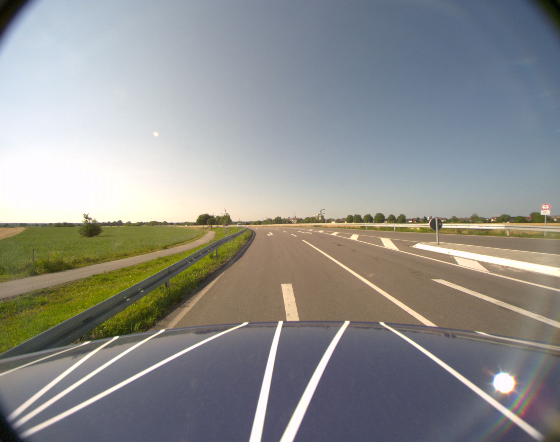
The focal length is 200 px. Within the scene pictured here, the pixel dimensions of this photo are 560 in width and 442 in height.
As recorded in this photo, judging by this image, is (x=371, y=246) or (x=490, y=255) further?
(x=371, y=246)

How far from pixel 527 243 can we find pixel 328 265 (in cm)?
1128

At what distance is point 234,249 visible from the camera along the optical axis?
1090 cm

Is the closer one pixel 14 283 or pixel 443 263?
pixel 443 263

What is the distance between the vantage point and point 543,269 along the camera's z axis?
5208mm

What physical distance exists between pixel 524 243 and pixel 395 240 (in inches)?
226

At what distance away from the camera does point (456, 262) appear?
681 cm

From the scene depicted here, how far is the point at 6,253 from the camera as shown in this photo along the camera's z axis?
18435mm

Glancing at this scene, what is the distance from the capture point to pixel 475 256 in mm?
6960

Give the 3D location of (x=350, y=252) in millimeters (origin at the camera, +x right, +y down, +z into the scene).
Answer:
(3342, 1396, 9427)

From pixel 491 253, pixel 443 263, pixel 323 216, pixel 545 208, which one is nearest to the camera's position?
pixel 443 263

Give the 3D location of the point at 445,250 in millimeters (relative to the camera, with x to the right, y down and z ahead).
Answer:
(6945, 1141, 8304)

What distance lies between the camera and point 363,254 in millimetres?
8761

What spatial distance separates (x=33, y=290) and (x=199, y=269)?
6.35m

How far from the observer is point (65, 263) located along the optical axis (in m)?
11.6

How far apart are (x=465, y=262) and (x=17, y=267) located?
2090 centimetres

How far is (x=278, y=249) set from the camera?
10.9 meters

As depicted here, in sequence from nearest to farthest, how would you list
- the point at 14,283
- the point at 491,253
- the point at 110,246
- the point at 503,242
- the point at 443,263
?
the point at 443,263 → the point at 491,253 → the point at 14,283 → the point at 503,242 → the point at 110,246

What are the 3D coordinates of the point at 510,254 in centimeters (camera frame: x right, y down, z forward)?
(817, 111, 699)

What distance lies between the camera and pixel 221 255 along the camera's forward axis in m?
9.30

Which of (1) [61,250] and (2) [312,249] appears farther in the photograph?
(1) [61,250]

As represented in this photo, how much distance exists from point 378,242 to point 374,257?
497 centimetres

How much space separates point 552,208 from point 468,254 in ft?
72.9
